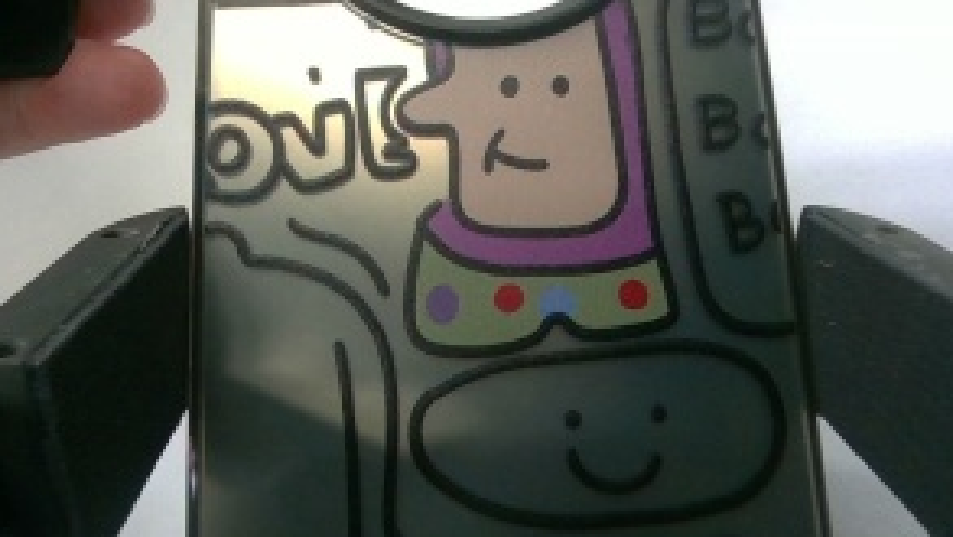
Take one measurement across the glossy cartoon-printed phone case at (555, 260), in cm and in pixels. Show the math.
Real span ≈ 8.0 cm
Edges: (200, 260), (788, 260)
Span in pixels = 788 - 200 = 588 px
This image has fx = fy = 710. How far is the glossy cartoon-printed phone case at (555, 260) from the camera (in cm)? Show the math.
Distance from the camera = focal length × real span / span in pixels = 710 × 8.0 / 588 = 9.7 cm
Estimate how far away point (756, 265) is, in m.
0.094
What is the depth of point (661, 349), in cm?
9.4
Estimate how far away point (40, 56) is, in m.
0.124
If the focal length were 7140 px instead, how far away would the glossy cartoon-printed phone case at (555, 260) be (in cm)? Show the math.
Distance from the camera = focal length × real span / span in pixels = 7140 × 8.0 / 588 = 97.1 cm
